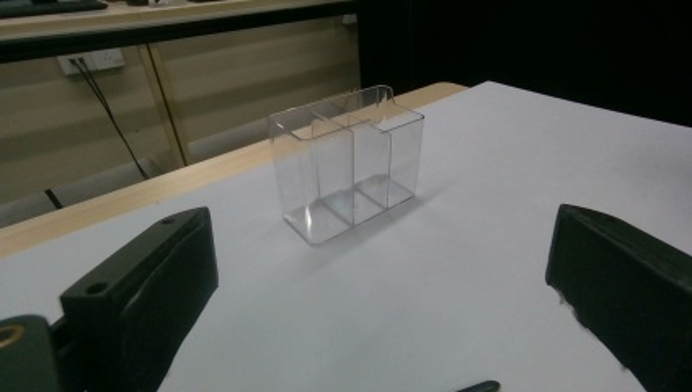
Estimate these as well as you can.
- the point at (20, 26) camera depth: 93.2 cm
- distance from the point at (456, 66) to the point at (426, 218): 115.5 cm
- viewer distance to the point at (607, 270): 7.2 cm
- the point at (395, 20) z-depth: 136.2 cm
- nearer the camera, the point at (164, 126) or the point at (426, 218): The point at (426, 218)
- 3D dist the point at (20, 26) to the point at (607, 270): 133.6 cm
